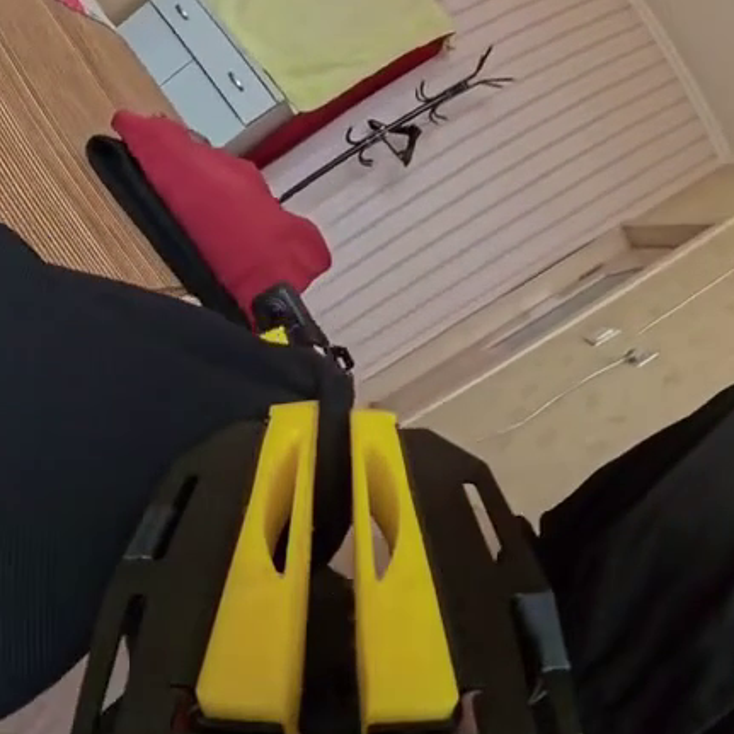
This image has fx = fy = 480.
Between pixel column 312, row 177 and pixel column 201, row 16, how far is it, in metres? Round it.
1.3 m.
Depth estimate for pixel column 234, row 34, please. In metres, please. Round it.
2.4 m.
How far away does pixel column 312, row 177 sit from the point where this was shot, in metres? Round it.
3.0 m.
How far away does pixel column 467, row 319 sit from the point where this was shot, in metres? Round it.
3.4 m.
What's the depth to pixel column 201, row 16, in metres? Round it.
2.4 m.
Is the separation between pixel column 155, row 196 and the camera under 2 m? Return a boolean.
True
Depth of pixel column 564, row 45 from the viewer, in metres? Round it.
3.0 m.
How far away from the viewer does pixel column 460, row 57 sit, in metres? Round it.
3.0 m.
